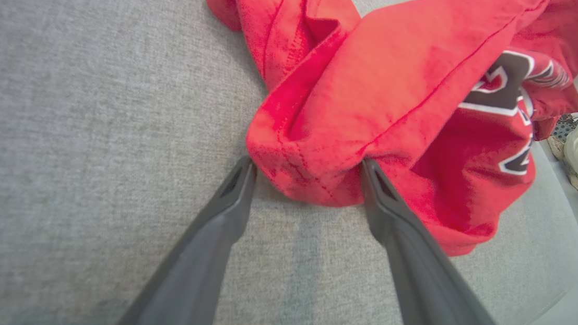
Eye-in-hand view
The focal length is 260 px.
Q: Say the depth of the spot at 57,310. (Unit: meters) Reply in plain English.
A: Estimated at 0.068 m.
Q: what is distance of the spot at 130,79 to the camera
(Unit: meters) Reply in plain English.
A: About 0.095 m.
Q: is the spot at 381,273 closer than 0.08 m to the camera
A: No
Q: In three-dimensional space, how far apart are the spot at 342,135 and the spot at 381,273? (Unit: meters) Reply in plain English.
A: Just about 0.081 m.
